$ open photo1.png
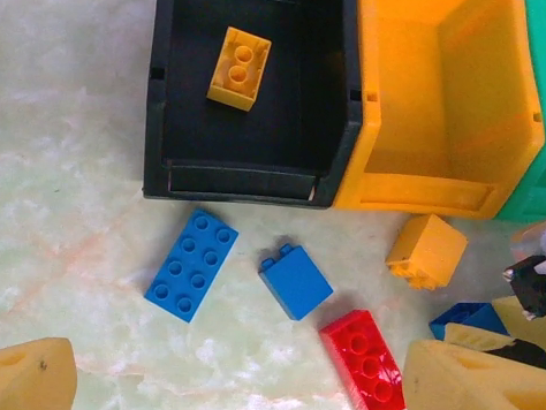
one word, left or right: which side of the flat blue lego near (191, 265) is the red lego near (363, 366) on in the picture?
right
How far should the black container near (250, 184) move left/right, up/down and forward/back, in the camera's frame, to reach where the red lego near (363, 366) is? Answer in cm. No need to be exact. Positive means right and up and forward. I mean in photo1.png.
[7, -12, 1]
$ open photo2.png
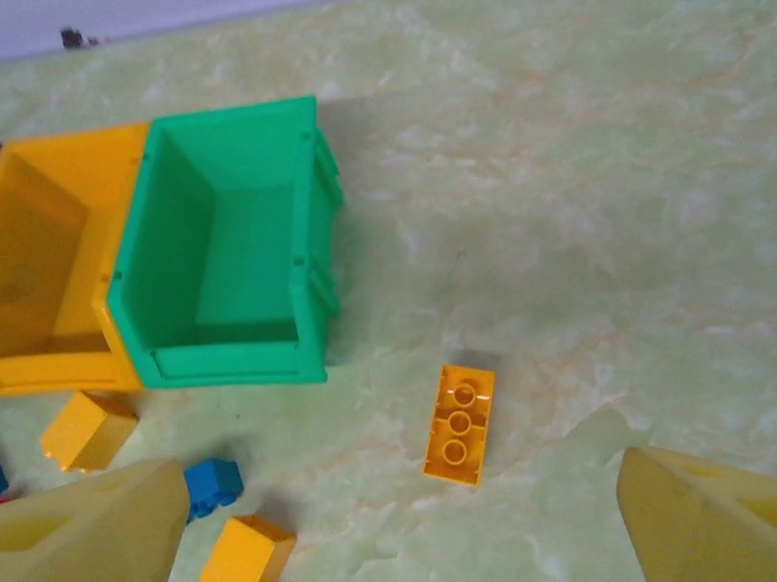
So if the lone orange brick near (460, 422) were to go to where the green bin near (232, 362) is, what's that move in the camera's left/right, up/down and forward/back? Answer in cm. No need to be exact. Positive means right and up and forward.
[-14, 3, 2]
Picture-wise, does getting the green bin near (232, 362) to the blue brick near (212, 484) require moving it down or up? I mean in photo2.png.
down
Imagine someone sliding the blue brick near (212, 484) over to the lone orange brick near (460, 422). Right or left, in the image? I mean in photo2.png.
right
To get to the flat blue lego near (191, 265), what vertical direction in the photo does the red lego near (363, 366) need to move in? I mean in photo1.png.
up
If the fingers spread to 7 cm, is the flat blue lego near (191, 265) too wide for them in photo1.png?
No.
